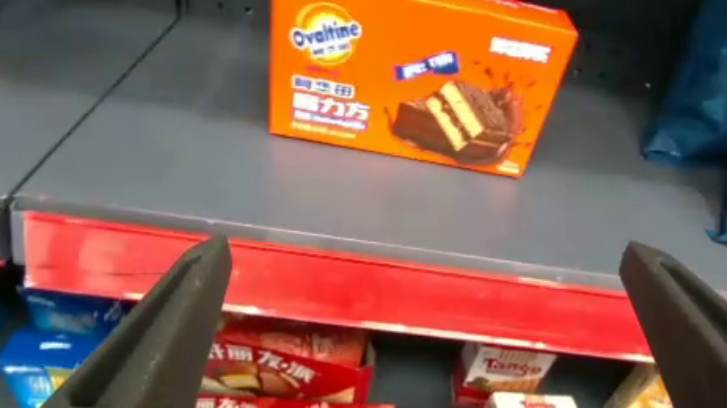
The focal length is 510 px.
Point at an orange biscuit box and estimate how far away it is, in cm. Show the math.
Pixel: (418, 68)
Endpoints: (271, 44), (554, 96)
Apparent size = √((554 - 271)² + (96 - 44)²) = 288 px
Real size ≈ 17.9 cm
Depth = focal length × real size / apparent size = 510 × 17.9 / 288 = 31.7 cm
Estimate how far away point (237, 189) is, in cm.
29.5
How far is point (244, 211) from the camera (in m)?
0.281
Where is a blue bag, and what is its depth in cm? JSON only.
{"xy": [704, 129], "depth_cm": 41.0}
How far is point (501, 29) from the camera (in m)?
0.303
